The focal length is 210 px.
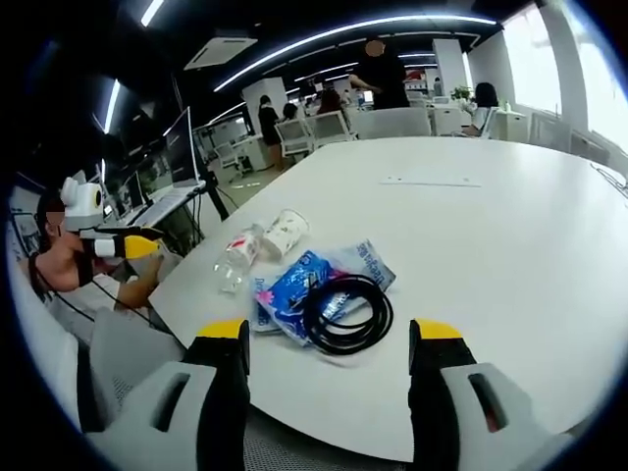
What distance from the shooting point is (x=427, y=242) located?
0.330 metres

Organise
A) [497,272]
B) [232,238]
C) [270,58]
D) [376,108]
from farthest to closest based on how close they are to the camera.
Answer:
[270,58]
[376,108]
[232,238]
[497,272]

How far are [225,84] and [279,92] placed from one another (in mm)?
1452

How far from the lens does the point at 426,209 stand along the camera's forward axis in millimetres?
409

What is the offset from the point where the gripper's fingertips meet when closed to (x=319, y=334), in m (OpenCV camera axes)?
(-0.017, 0.073, 0.104)

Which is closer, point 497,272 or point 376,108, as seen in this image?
point 497,272

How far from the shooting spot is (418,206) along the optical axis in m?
0.427

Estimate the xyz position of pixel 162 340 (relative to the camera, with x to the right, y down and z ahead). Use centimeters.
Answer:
(-30.1, 20.8, 25.4)

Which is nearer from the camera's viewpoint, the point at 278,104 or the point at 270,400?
the point at 270,400

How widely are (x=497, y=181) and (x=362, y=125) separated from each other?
0.919m

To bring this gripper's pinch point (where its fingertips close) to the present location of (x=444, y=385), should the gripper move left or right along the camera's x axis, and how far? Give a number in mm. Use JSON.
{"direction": "right", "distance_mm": 29}

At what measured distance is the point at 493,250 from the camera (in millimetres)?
263

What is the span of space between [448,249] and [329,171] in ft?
1.818

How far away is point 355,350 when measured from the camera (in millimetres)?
209

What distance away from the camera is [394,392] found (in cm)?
15.8

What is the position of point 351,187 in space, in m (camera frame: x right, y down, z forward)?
(0.080, -0.119, 0.583)

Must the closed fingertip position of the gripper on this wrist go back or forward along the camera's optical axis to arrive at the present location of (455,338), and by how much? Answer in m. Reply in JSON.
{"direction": "back", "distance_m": 0.056}

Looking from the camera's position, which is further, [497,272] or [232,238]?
[232,238]

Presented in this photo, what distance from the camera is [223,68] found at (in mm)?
3306

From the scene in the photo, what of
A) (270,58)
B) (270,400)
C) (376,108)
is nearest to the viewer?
(270,400)

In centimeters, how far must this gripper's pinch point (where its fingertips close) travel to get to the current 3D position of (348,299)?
14.7

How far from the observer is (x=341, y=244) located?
387 mm

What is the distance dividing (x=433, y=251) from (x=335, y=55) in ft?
18.750

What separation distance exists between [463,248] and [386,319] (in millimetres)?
188

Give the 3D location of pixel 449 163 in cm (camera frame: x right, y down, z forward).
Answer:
(42.7, -22.4, 58.3)

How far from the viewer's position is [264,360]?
0.738 ft

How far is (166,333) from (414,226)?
0.538 meters
